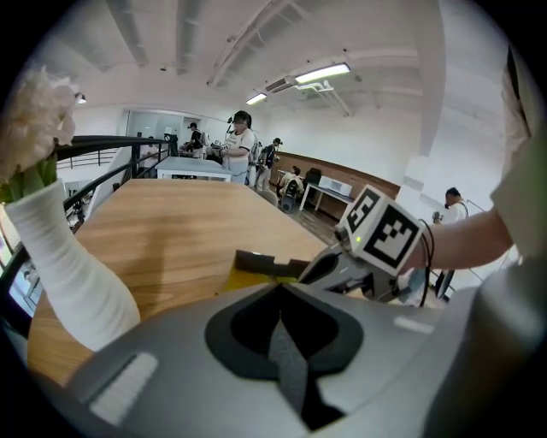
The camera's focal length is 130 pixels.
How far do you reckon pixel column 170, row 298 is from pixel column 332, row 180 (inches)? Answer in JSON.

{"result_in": 132.8}

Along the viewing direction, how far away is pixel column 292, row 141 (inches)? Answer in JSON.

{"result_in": 165.0}

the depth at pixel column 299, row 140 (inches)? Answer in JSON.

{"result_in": 156.6}

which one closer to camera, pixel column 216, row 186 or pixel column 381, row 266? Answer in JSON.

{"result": "pixel column 381, row 266"}

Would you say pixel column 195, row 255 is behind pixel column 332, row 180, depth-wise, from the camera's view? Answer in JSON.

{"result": false}

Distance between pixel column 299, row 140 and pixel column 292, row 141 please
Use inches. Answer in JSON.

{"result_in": 12.3}

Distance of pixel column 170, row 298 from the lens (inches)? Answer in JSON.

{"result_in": 6.4}

